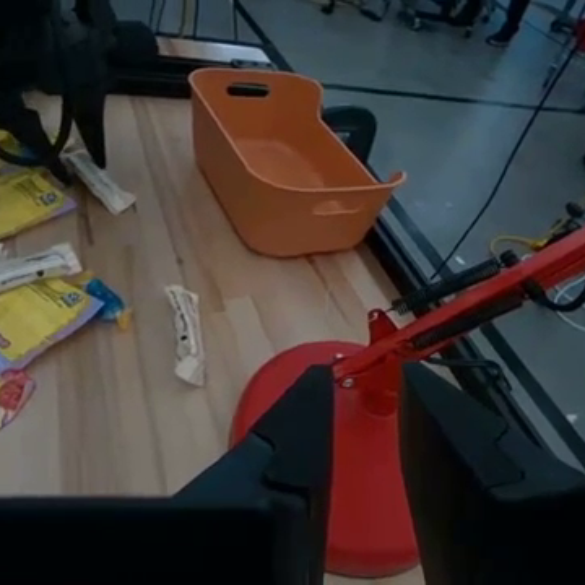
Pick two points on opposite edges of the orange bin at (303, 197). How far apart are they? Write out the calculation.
Physical span ≈ 22.1 cm
Edge pixels: (194, 71), (356, 243)
Span in pixels = √((356 - 194)² + (243 - 71)²) = 236 px
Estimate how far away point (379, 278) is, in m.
0.465
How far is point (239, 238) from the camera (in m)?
0.458
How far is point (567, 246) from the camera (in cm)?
26.6
